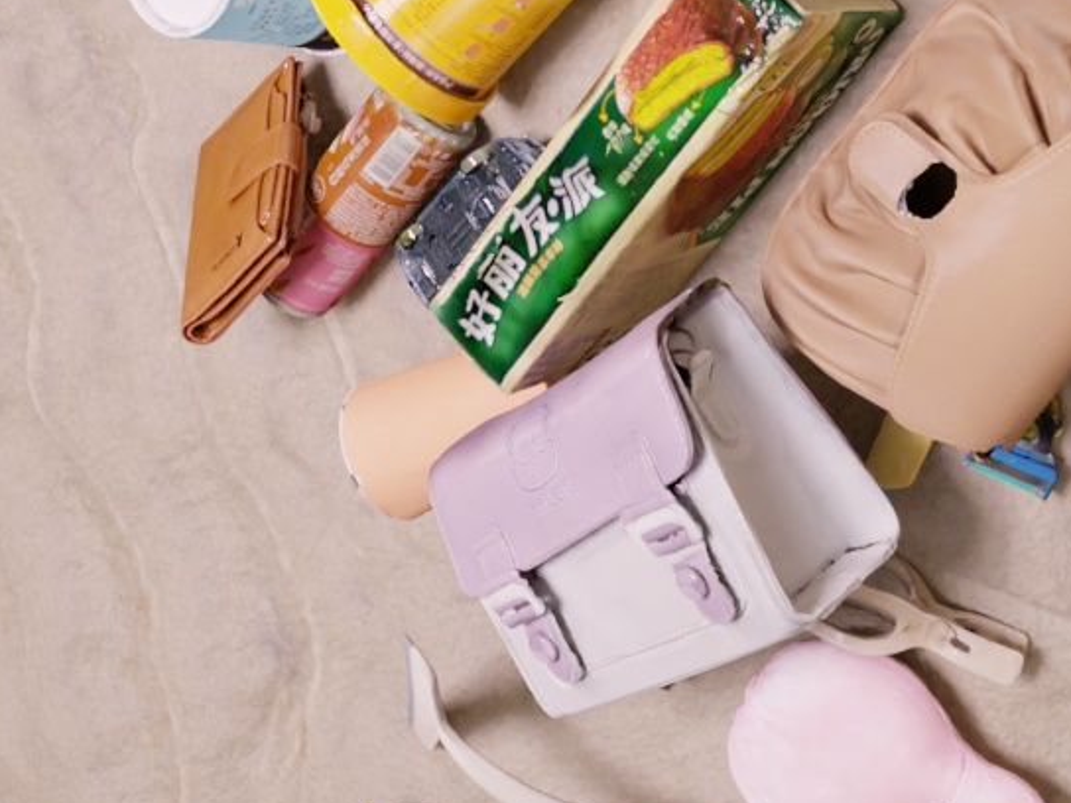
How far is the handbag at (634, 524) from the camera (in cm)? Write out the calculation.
Endpoints: (491, 622), (825, 408)
Real size ~ 17.9 cm
Size in the image = sqrt((825 - 491)**2 + (622 - 408)**2) = 397 px
Focal length ~ 1810 px
Depth = focal length * real size / size in the image = 1810 * 17.9 / 397 = 81.6 cm
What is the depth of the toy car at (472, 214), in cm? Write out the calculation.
Endpoints: (528, 136), (413, 291)
Real size ~ 10.1 cm
Size in the image = sqrt((528 - 413)**2 + (291 - 136)**2) = 193 px
Depth = focal length * real size / size in the image = 1810 * 10.1 / 193 = 94.7 cm
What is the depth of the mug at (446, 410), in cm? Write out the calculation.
Endpoints: (343, 462), (545, 388)
Real size ~ 11.2 cm
Size in the image = sqrt((545 - 343)**2 + (462 - 388)**2) = 215 px
Depth = focal length * real size / size in the image = 1810 * 11.2 / 215 = 94.3 cm
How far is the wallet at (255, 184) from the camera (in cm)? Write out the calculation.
Endpoints: (293, 57), (190, 343)
Real size ~ 16.4 cm
Size in the image = sqrt((293 - 190)**2 + (343 - 57)**2) = 304 px
Depth = focal length * real size / size in the image = 1810 * 16.4 / 304 = 97.6 cm
